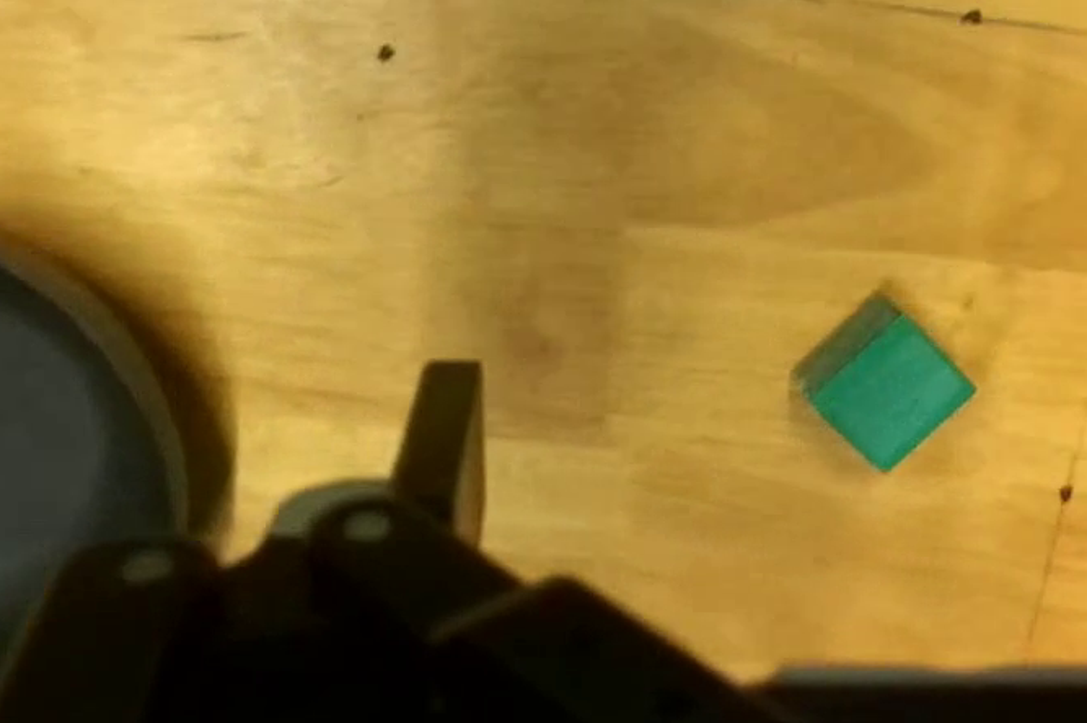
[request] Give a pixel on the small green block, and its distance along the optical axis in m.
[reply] x=887, y=389, 0.348 meters
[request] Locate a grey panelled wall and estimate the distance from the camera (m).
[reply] No grey panelled wall in view, so I can't say.
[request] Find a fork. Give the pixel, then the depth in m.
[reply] I don't see any fork in this image.
